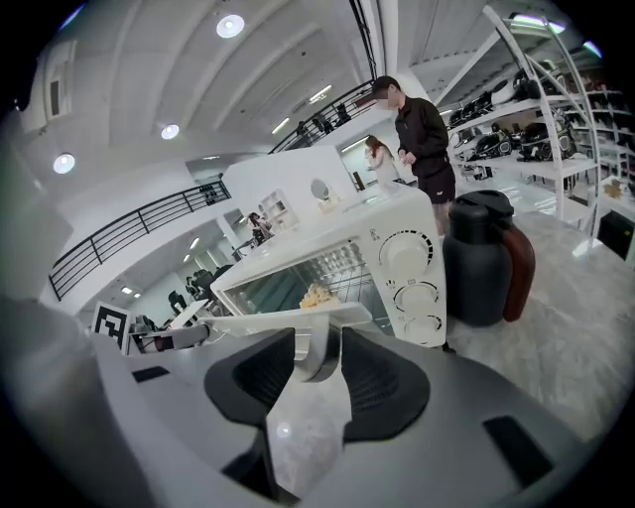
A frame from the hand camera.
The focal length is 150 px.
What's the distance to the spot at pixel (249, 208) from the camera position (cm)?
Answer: 469 centimeters
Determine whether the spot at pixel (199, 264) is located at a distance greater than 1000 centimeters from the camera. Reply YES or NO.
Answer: NO
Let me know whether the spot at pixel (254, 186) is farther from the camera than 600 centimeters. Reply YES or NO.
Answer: NO
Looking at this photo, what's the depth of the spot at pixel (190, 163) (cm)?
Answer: 397 centimeters
